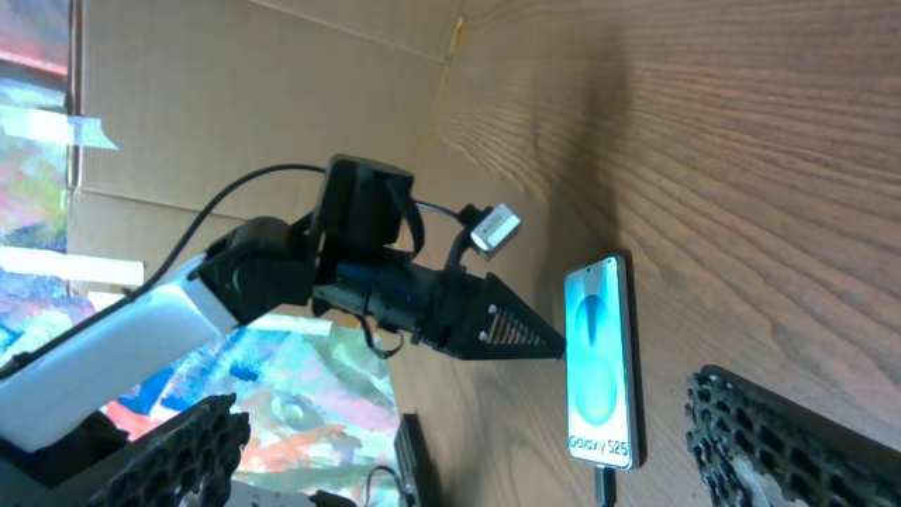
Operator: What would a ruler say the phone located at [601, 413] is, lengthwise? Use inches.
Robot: 6 inches
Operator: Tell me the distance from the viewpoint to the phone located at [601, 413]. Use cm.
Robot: 32 centimetres
